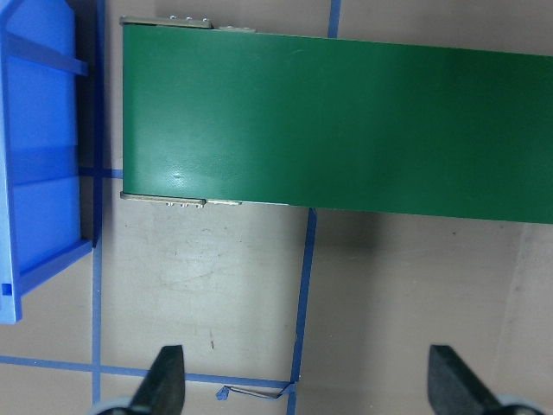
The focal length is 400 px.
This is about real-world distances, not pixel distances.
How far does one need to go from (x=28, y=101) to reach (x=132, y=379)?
1.098ft

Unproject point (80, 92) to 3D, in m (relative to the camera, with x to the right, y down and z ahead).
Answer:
(-0.209, -0.124, 0.423)

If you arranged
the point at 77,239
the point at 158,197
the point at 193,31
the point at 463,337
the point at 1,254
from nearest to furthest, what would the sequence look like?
1. the point at 1,254
2. the point at 193,31
3. the point at 158,197
4. the point at 77,239
5. the point at 463,337

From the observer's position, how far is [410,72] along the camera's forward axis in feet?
1.158

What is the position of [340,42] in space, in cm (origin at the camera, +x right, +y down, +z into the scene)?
(5.3, -14.5, 34.8)

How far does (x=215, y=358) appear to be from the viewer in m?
0.480

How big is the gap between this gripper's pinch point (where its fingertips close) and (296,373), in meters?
0.352

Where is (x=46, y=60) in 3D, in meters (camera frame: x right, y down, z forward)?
(-0.200, -0.128, 0.343)

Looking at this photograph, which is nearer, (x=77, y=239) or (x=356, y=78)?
(x=356, y=78)

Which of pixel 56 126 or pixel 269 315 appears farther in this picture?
pixel 269 315

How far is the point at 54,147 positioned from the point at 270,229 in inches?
9.07

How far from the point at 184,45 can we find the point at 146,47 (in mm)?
33

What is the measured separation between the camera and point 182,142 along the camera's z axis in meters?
0.365

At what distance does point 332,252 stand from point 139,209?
0.222 meters

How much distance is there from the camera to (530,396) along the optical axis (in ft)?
1.599

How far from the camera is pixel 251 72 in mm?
354

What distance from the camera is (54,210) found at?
39.0cm

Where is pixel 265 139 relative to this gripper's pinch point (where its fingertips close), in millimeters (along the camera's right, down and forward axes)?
(-24, -121, 204)

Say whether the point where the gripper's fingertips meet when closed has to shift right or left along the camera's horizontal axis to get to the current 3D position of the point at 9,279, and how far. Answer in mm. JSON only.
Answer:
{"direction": "left", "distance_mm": 225}

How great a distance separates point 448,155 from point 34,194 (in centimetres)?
37.2

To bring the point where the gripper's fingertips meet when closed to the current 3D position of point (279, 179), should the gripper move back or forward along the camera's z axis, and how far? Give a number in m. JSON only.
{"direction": "forward", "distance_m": 0.209}

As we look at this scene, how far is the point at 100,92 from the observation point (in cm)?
42.3

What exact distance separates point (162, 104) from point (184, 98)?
0.069 ft

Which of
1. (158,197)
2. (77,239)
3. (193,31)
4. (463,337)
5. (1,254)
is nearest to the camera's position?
(1,254)

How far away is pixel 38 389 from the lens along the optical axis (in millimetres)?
490

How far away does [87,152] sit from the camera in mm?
435

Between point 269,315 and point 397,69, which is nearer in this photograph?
point 397,69
